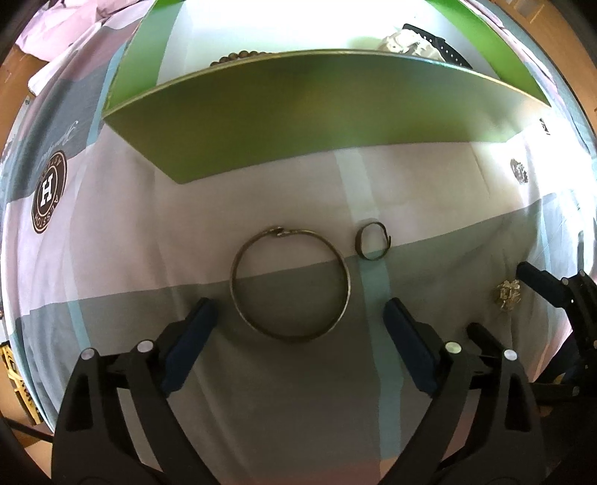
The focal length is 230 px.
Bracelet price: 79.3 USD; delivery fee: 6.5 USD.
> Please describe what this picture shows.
A dark two-fingered gripper is positioned over a patterned cloth on which a thin metal hoop, a smaller ring and other small ornaments lie near a green container.
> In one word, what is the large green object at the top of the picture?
Box
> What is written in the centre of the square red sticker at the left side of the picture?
The sticker is round and dark brown rather than square and red, and it bears the letter H.
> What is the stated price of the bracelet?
The stated price of the bracelet is 79.3 USD.
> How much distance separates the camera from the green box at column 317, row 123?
94 mm
